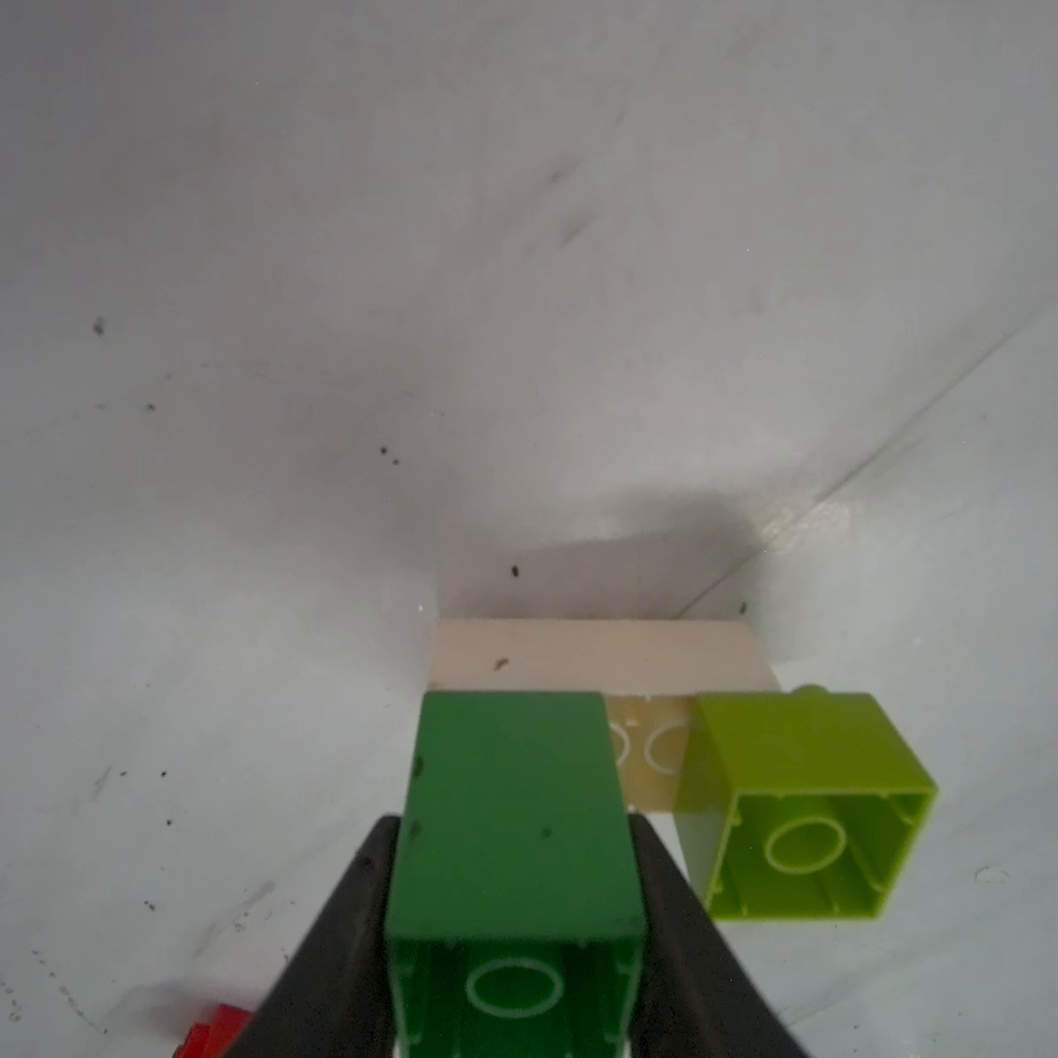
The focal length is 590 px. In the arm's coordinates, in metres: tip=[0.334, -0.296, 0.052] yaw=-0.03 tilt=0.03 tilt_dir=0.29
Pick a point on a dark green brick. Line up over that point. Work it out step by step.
Dark green brick: pixel (516, 826)
Spot straight below the gripper: (515, 852)
Offset right in the picture ≈ 0.001 m
Offset up in the picture ≈ 0.013 m
Picture right, in the arm's axes = (cos(yaw), sin(yaw)) = (cos(-0.03), sin(-0.03)) = (1.000, -0.030)
Picture up, in the arm's axes = (-sin(yaw), cos(yaw)) = (0.030, 1.000)
Move = offset right × picture right + offset up × picture up = 0.001 × (1.000, -0.030) + 0.013 × (0.030, 1.000) = (0.001, 0.013) m
Goal = tip + move = (0.334, -0.296) + (0.001, 0.013) = (0.335, -0.283) m
Distance to move = √(0.001² + 0.013²) = 0.013 m
Lined up to begin with (within 0.02 m)? 0.013 < 0.02, so yes
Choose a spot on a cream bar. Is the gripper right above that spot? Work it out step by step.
Cream bar: pixel (591, 654)
Spot straight below the gripper: (515, 852)
Offset right in the picture ≈ 0.016 m
Offset up in the picture ≈ 0.013 m
Picture right, in the arm's axes = (cos(yaw), sin(yaw)) = (cos(-0.03), sin(-0.03)) = (1.000, -0.030)
Picture up, in the arm's axes = (-sin(yaw), cos(yaw)) = (0.030, 1.000)
Move = offset right × picture right + offset up × picture up = 0.016 × (1.000, -0.030) + 0.013 × (0.030, 1.000) = (0.016, 0.013) m
Goal = tip + move = (0.334, -0.296) + (0.016, 0.013) = (0.350, -0.283) m
Distance to move = √(0.016² + 0.013²) = 0.021 m
Lined up (within 0.02 m)? 0.021 ≥ 0.02, so no
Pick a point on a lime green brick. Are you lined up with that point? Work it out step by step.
Lime green brick: pixel (811, 804)
Spot straight below the gripper: (515, 852)
Offset right in the picture ≈ 0.048 m
Offset up in the picture ≈ 0.006 m
Picture right, in the arm's axes = (cos(yaw), sin(yaw)) = (cos(-0.03), sin(-0.03)) = (1.000, -0.030)
Picture up, in the arm's axes = (-sin(yaw), cos(yaw)) = (0.030, 1.000)
Move = offset right × picture right + offset up × picture up = 0.048 × (1.000, -0.030) + 0.006 × (0.030, 1.000) = (0.048, 0.005) m
Goal = tip + move = (0.334, -0.296) + (0.048, 0.005) = (0.382, -0.291) m
Distance to move = √(0.048² + 0.005²) = 0.048 m
Lined up (within 0.02 m)? 0.048 ≥ 0.02, so no
